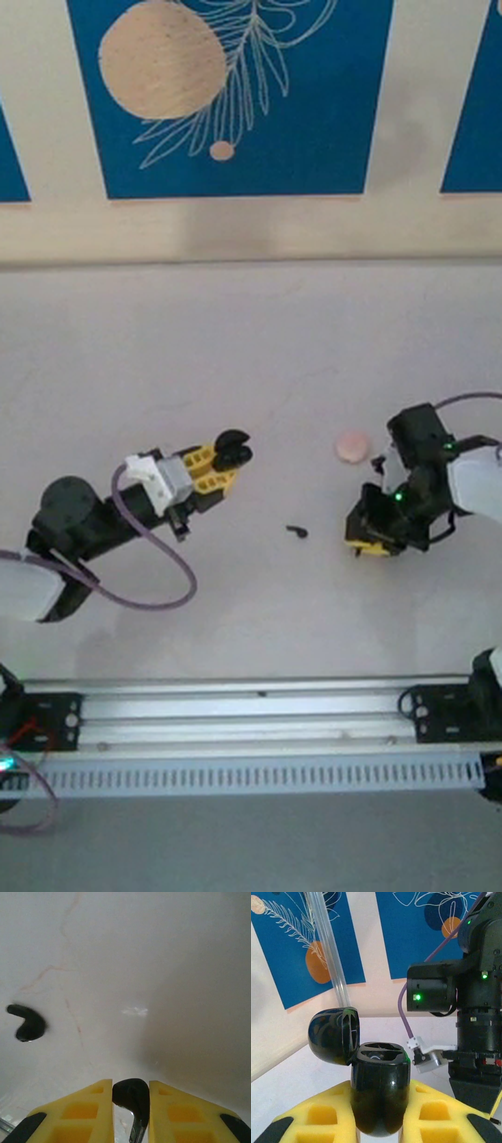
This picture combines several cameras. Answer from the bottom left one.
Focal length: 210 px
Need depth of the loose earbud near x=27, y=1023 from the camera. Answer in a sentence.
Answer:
The distance from the camera to the loose earbud near x=27, y=1023 comes out to 12 cm.
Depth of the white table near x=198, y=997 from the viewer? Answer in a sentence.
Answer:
The camera is separated from the white table near x=198, y=997 by 7 cm.
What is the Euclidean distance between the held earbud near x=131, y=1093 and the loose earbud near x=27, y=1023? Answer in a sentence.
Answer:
As the crow flies, the held earbud near x=131, y=1093 to the loose earbud near x=27, y=1023 is 8 cm.
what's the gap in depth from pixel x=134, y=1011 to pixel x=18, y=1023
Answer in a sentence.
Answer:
The front-to-back separation from pixel x=134, y=1011 back to pixel x=18, y=1023 is 6 cm.
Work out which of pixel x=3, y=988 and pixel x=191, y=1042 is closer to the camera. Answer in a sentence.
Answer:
Checking pixel x=3, y=988 against pixel x=191, y=1042, the one with less depth is pixel x=191, y=1042.
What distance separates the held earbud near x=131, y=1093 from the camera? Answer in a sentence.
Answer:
Along the camera's viewing axis, the held earbud near x=131, y=1093 is 8 cm out.
